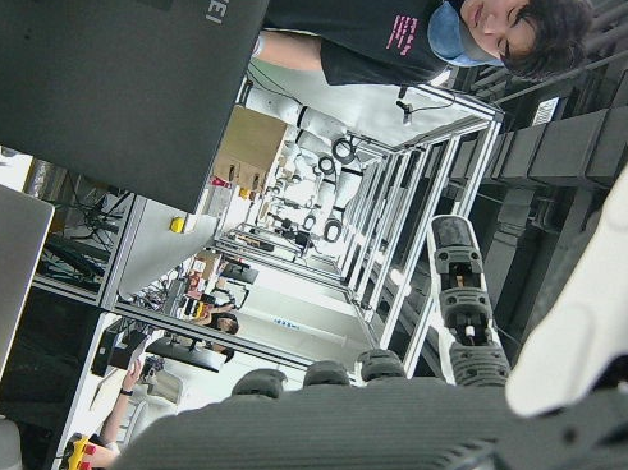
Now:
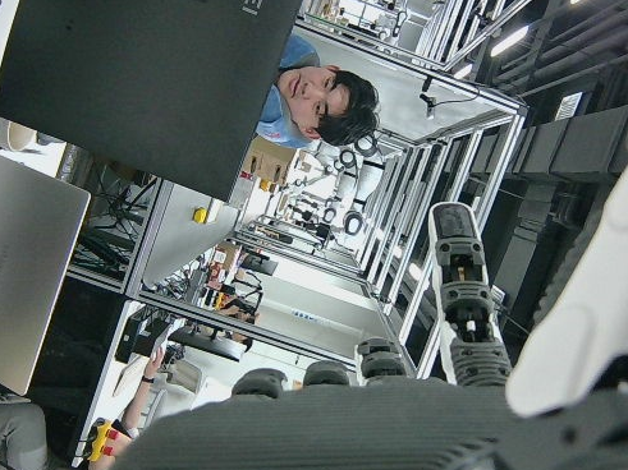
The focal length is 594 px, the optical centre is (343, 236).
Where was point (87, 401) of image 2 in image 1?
[63, 416]
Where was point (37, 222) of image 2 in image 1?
[0, 236]
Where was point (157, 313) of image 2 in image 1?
[134, 325]
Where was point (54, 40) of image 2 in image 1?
[12, 49]
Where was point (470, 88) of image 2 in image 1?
[445, 95]
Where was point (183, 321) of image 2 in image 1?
[161, 332]
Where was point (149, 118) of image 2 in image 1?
[111, 128]
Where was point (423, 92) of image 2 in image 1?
[400, 99]
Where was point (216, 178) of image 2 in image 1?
[181, 188]
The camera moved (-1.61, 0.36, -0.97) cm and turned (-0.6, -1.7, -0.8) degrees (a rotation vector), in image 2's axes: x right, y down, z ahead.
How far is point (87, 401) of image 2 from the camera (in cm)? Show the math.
Same point in image 1: (63, 416)
Lens distortion: small
Corrected for the turn = (63, 416) rotated by (0.6, 1.7, 0.8) degrees = (83, 403)
Shift in x = 83 - 87 = -4 px, too small to triangulate
Estimated depth ≈ 227.3 cm
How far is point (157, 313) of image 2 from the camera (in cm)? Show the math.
Same point in image 1: (134, 325)
Lens distortion: small
Corrected for the turn = (134, 325) rotated by (0.6, 1.7, 0.8) degrees = (153, 315)
Shift in x = 153 - 157 = -4 px, too small to triangulate
Estimated depth ≈ 250.2 cm
